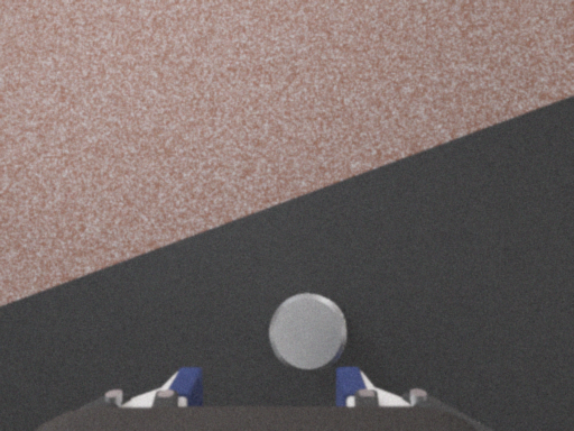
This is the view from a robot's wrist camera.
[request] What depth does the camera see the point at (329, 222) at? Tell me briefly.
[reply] The z-distance from the camera to the point at (329, 222) is 1.7 feet.
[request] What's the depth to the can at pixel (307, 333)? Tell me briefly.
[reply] The camera is separated from the can at pixel (307, 333) by 1.2 feet.
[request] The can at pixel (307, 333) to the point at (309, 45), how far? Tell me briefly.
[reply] The straight-line distance between the can at pixel (307, 333) and the point at (309, 45) is 4.3 feet.
